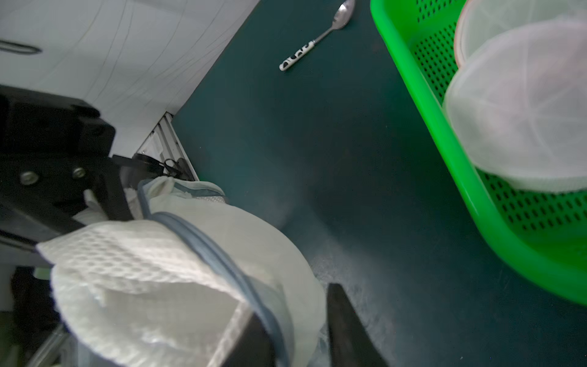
Q: Am I, at my fingertips, closer than 600 mm to the green basket located at (533, 226)? True or false?
A: True
